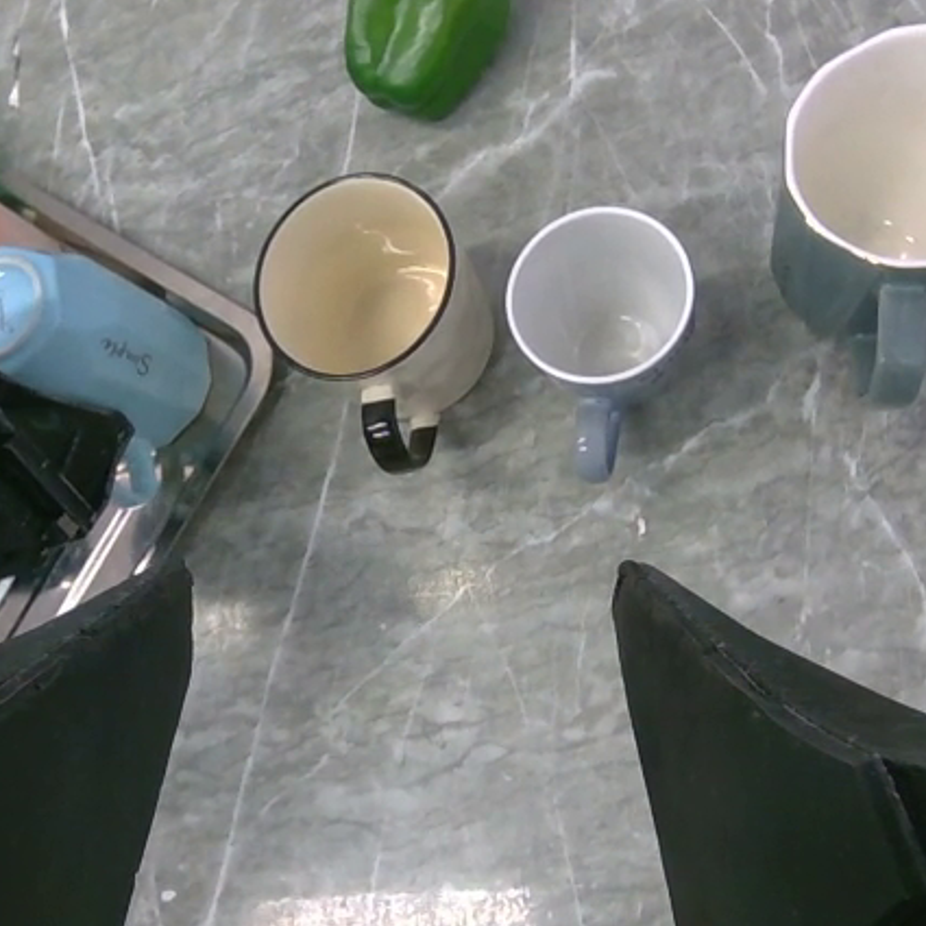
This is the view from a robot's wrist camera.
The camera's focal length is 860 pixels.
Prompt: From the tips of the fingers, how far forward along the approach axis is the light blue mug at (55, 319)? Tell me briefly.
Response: Around 20.1 cm to go.

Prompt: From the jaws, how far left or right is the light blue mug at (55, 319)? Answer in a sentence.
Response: That's 15.7 cm left.

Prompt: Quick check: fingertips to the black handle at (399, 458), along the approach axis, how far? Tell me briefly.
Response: Close to 14.8 cm.

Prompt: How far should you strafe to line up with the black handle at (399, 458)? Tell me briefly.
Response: Should be 0.9 cm left.

